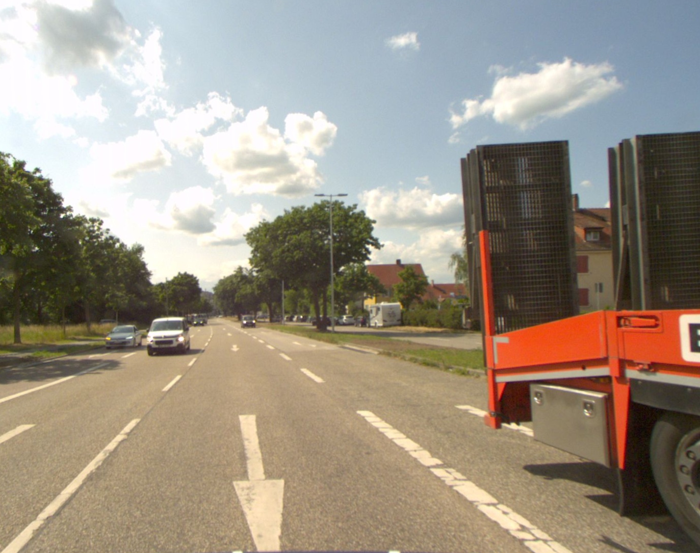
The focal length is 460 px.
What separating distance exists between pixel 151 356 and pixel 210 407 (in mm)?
13654

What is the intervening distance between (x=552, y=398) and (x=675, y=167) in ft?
9.03

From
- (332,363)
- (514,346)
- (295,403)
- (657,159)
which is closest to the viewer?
(514,346)

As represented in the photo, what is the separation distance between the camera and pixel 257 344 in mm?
27134

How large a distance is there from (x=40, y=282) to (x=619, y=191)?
30.1 meters

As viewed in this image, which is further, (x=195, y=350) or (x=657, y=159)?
(x=195, y=350)

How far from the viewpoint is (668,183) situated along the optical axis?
5.40 meters

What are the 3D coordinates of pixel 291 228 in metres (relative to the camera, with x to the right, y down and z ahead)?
(-4.96, -3.82, 37.41)

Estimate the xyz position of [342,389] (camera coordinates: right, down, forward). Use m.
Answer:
(-0.24, 2.53, 10.41)

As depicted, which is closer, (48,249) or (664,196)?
(664,196)

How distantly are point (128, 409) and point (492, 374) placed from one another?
6540 mm

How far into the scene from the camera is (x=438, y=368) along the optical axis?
13230 mm

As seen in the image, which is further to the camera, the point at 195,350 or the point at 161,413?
the point at 195,350

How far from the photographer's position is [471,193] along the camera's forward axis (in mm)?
5182

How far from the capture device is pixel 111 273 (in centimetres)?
4708

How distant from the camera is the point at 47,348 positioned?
82.3ft

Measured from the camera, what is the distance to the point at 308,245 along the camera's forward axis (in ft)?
113

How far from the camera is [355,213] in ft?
127

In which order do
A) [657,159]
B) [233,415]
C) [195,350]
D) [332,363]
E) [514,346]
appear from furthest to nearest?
[195,350]
[332,363]
[233,415]
[657,159]
[514,346]

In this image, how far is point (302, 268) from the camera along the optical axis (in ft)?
124

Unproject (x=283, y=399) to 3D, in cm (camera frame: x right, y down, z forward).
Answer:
(-138, 248, 912)

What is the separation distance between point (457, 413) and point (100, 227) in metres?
51.0

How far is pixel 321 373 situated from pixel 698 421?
35.7ft
